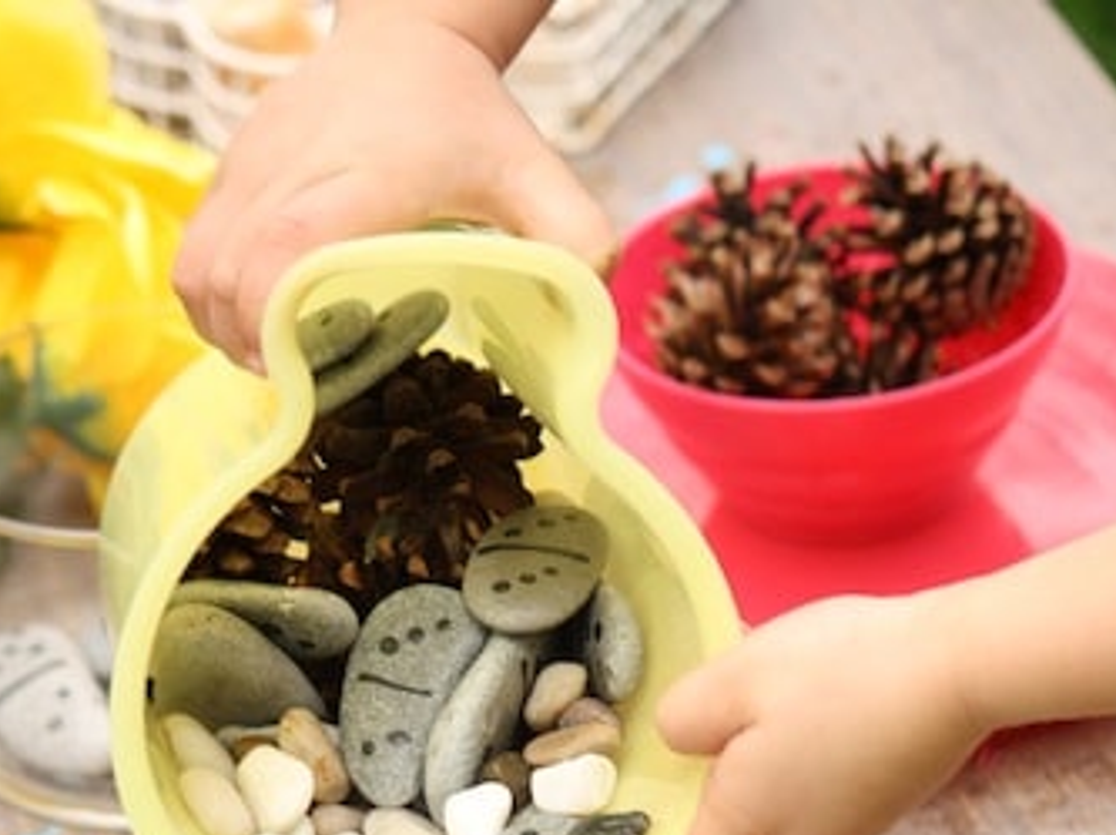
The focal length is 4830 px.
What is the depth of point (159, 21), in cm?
158.5
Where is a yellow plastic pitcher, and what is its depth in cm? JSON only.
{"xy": [578, 461], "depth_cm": 119.9}
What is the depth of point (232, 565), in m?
1.200
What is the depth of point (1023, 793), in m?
1.349
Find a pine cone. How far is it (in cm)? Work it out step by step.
Pixel: (383, 487)
Endpoints: (189, 575), (524, 410)
Size in pixels = √((524 - 189)² + (575 - 410)²) = 373 px
Physical size ≈ 9.2 cm
Distance from the camera = focal length × physical size / size in pixels = 4830 × 9.2 / 373 = 119.1 cm
